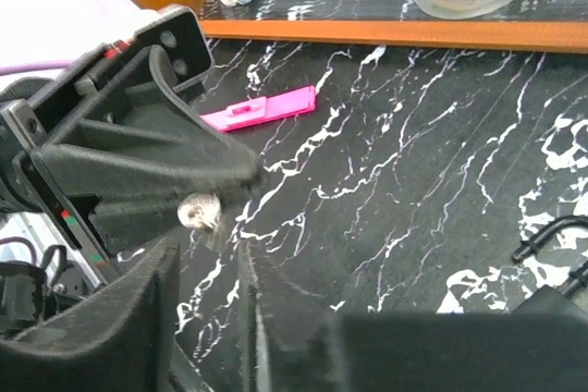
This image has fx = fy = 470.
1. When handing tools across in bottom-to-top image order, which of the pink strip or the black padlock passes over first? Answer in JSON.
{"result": "the black padlock"}
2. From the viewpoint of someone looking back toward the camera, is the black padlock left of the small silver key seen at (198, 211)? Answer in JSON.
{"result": "yes"}
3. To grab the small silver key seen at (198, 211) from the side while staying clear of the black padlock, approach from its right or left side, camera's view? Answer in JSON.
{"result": "left"}
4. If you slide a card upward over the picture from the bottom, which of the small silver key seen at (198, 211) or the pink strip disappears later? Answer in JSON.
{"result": "the pink strip"}
